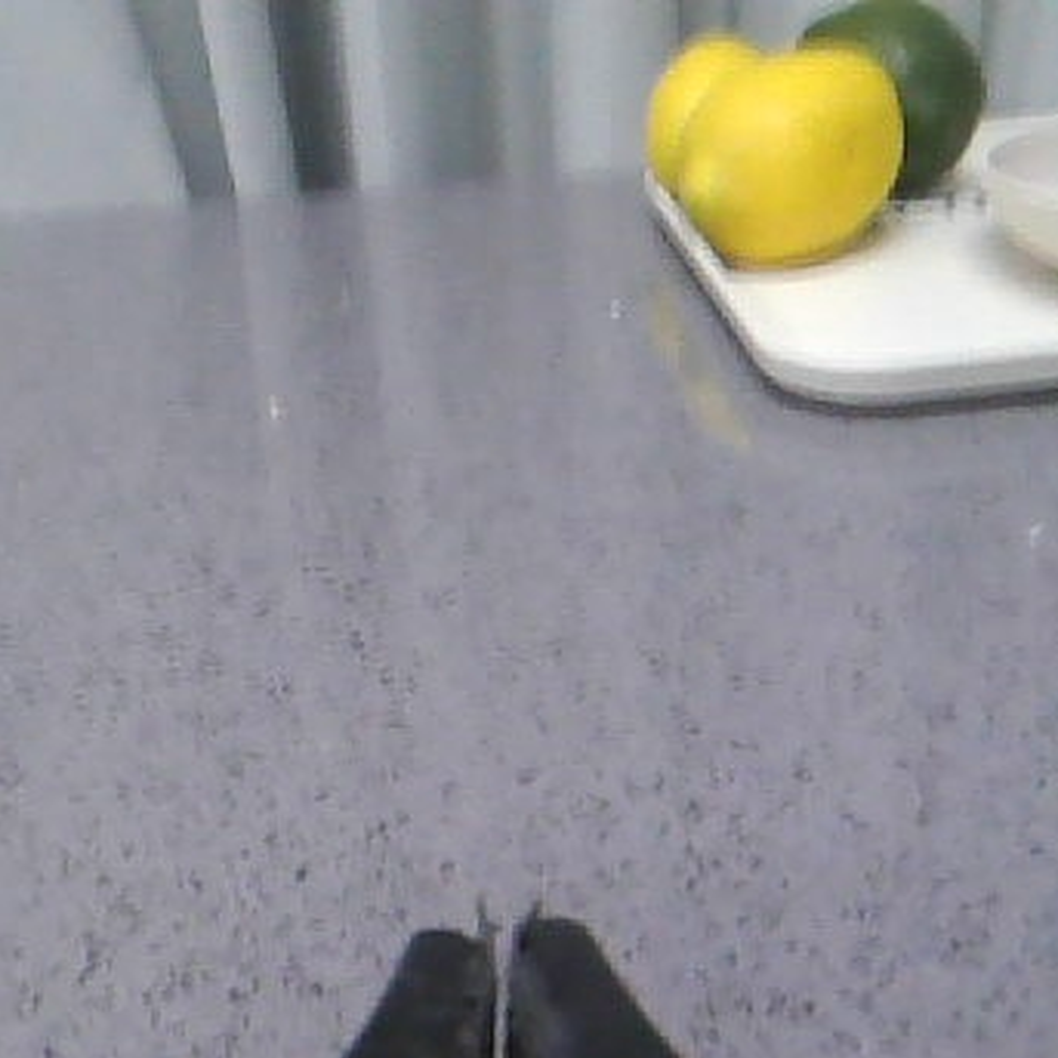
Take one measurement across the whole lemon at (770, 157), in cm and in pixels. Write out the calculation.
True span: about 7.3 cm
Endpoints: (683, 157), (899, 157)
Apparent span = 899 - 683 = 216 px
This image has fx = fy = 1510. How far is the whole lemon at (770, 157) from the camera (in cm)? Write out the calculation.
Distance = focal length * true span / apparent span = 1510 * 7.3 / 216 = 51.0 cm
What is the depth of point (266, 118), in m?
0.68
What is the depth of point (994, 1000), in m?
0.21
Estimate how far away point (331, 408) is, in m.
0.44
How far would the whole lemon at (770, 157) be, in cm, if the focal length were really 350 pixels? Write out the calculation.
Distance = focal length * true span / apparent span = 350 * 7.3 / 216 = 11.8 cm
